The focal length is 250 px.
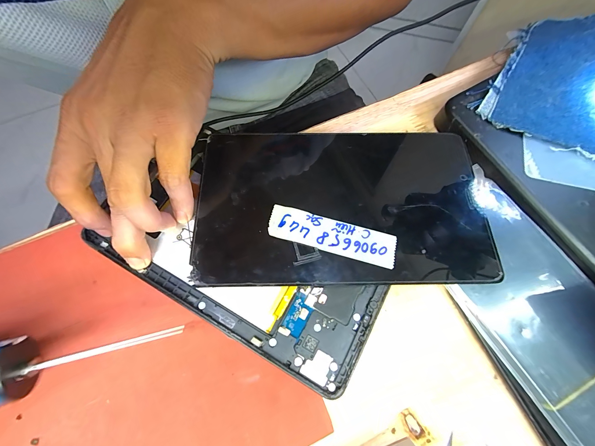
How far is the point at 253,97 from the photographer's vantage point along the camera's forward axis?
0.33m

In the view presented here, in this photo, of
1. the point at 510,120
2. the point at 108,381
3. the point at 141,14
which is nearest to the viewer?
the point at 141,14

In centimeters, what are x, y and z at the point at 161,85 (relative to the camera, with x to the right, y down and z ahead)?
(-7.5, -7.6, 14.0)

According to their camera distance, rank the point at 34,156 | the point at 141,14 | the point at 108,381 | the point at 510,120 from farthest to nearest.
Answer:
the point at 34,156
the point at 510,120
the point at 108,381
the point at 141,14

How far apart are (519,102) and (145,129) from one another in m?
0.27

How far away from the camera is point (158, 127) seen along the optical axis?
0.14 metres

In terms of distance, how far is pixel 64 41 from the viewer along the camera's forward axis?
0.17 meters

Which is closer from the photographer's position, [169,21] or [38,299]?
[169,21]

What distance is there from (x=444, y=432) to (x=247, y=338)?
13.5 cm

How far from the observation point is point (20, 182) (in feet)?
3.28

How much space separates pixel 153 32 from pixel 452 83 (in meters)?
0.26

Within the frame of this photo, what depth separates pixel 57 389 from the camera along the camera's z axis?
15.8cm

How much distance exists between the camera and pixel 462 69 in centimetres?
25.0

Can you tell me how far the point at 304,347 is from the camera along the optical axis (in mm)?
161

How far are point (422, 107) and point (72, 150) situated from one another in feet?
0.89

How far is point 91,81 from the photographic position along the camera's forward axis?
138 mm

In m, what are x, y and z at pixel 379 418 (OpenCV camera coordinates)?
(0.051, 0.123, 0.159)

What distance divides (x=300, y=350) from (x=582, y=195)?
0.23 m

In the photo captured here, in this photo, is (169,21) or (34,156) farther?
(34,156)

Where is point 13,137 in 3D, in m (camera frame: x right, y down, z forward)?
(-1.168, -0.350, 1.039)

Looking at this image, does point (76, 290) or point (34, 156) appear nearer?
point (76, 290)

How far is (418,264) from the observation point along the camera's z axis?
0.17 metres

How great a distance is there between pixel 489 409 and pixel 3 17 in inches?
15.17
